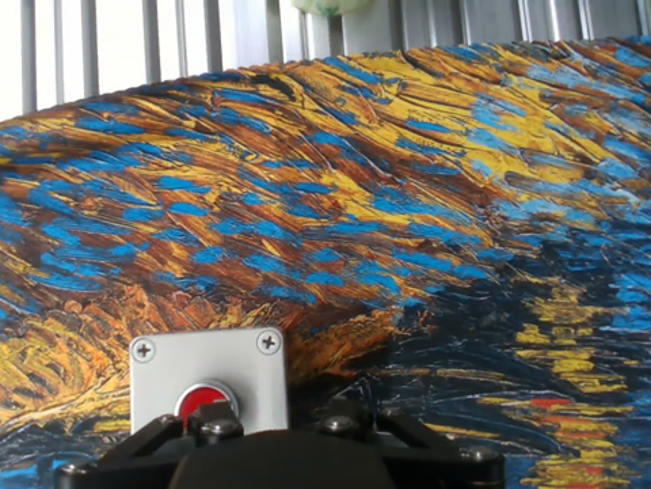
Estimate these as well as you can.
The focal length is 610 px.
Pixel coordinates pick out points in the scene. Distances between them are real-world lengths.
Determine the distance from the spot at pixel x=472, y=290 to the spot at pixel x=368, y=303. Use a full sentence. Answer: The straight-line distance between the spot at pixel x=472, y=290 and the spot at pixel x=368, y=303 is 65 mm.
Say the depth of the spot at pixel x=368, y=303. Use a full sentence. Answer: The distance from the camera to the spot at pixel x=368, y=303 is 379 mm.
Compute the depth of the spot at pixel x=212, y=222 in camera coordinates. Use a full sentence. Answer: The distance between the lens and the spot at pixel x=212, y=222 is 378 mm.
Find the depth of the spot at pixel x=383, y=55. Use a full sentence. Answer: The scene depth at the spot at pixel x=383, y=55 is 394 mm.
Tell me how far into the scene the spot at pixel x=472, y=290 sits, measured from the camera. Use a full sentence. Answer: Measured from the camera, the spot at pixel x=472, y=290 is 383 mm away.
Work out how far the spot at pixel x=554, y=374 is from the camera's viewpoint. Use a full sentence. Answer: The spot at pixel x=554, y=374 sits 380 mm from the camera.
